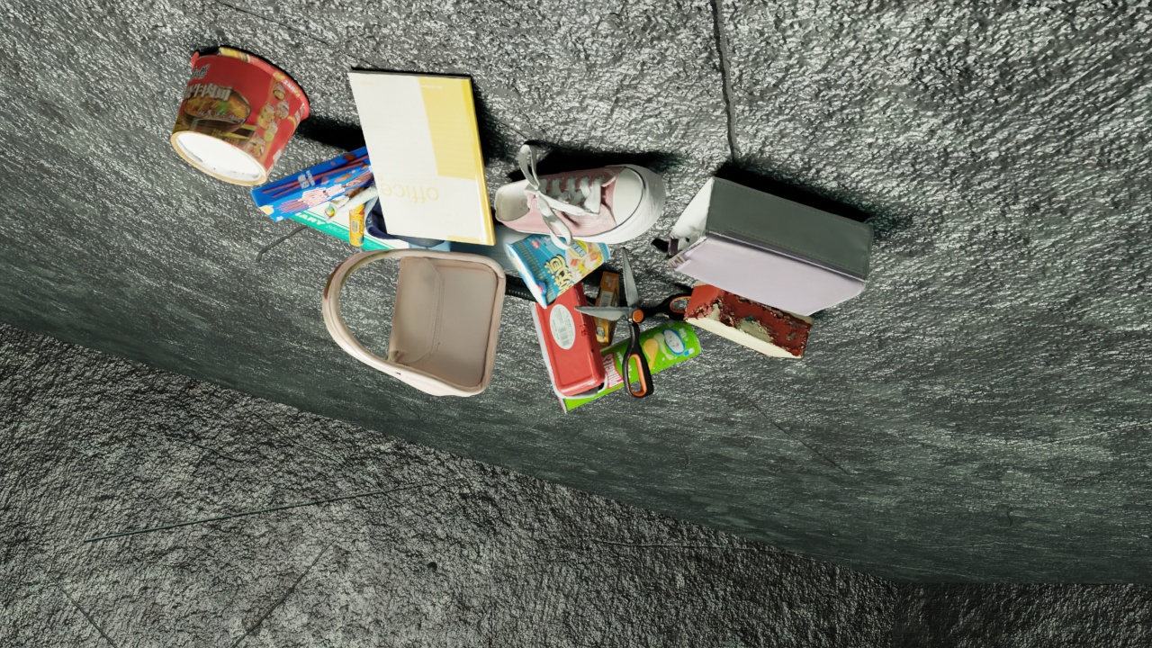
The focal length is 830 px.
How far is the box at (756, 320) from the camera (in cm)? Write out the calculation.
Edge pixels: (687, 303), (806, 342)
Actual size across the view ≈ 17.7 cm
Size in the image = sqrt((806 - 687)^2 + (342 - 303)^2) = 125 px
Depth = focal length * actual size / size in the image = 830 * 17.7 / 125 = 117.5 cm
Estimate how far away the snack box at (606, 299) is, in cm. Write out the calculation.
Edge pixels: (612, 271), (601, 346)
Actual size across the view ≈ 11.7 cm
Size in the image = sqrt((612 - 601)^2 + (346 - 271)^2) = 76 px
Depth = focal length * actual size / size in the image = 830 * 11.7 / 76 = 127.8 cm
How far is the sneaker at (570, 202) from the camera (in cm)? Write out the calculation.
Edge pixels: (498, 189), (657, 221)
Actual size across the view ≈ 18.8 cm
Size in the image = sqrt((657 - 498)^2 + (221 - 189)^2) = 162 px
Depth = focal length * actual size / size in the image = 830 * 18.8 / 162 = 96.3 cm
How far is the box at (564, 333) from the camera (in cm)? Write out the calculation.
Edge pixels: (558, 296), (584, 393)
Actual size across the view ≈ 14.9 cm
Size in the image = sqrt((584 - 558)^2 + (393 - 296)^2) = 100 px
Depth = focal length * actual size / size in the image = 830 * 14.9 / 100 = 123.7 cm
